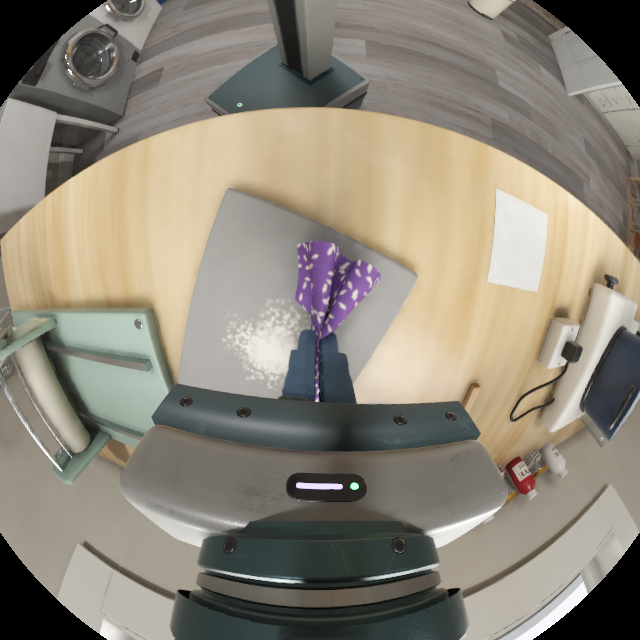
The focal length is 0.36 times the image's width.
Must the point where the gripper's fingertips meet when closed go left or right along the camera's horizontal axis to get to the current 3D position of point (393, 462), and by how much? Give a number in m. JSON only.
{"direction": "right", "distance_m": 0.022}

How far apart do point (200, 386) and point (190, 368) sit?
25 mm

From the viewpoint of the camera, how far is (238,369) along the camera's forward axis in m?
0.22

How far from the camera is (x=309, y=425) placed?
0.211 feet

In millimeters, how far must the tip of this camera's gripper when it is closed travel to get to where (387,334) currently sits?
88

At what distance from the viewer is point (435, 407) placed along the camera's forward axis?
0.07 m

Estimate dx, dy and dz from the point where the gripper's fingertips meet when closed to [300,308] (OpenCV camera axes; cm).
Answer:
(-1.5, -2.6, 3.2)

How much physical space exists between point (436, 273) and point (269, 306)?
15.6cm

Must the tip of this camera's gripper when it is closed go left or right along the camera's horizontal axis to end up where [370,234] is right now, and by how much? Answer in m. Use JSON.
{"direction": "right", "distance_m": 0.044}

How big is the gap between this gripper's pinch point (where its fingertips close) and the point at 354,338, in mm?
54

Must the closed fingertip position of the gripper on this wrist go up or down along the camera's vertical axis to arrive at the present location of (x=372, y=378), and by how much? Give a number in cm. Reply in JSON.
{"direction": "down", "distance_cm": 4.7}

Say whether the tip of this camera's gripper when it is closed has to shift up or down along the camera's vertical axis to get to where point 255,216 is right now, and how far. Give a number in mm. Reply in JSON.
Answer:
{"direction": "up", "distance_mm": 98}

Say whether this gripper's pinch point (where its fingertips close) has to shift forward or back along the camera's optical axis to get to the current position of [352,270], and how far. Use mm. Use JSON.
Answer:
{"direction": "back", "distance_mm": 22}

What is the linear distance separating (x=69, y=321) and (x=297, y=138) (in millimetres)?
368

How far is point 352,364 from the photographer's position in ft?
0.71

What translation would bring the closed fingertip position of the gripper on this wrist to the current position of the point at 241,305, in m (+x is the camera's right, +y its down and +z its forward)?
(-0.066, -0.029, 0.030)

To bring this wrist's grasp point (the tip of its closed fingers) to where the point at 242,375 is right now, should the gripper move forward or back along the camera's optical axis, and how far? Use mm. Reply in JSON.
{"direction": "forward", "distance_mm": 58}

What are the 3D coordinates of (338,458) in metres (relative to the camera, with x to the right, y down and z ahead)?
(0.005, 0.036, 0.053)

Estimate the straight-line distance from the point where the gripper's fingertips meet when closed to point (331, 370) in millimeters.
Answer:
50

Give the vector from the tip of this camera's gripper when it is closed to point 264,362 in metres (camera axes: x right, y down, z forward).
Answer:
(-0.051, 0.024, 0.052)
